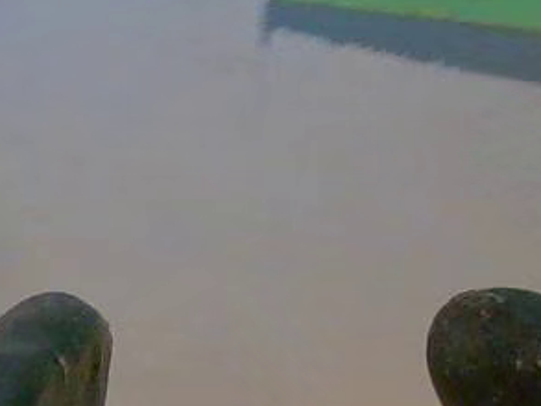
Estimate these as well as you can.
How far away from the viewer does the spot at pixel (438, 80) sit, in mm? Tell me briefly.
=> The distance from the camera to the spot at pixel (438, 80) is 348 millimetres.
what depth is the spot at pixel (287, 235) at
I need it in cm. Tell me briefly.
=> The distance from the camera to the spot at pixel (287, 235) is 39.6 centimetres.
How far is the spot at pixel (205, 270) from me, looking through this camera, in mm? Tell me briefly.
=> Looking through the camera, the spot at pixel (205, 270) is about 407 millimetres away.
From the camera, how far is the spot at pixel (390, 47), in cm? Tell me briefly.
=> The distance between the lens and the spot at pixel (390, 47) is 33.9 centimetres.
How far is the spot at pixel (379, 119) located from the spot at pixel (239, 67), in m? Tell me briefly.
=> The distance from the spot at pixel (379, 119) to the spot at pixel (239, 67) is 0.070 metres.
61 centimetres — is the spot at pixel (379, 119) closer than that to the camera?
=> Yes.
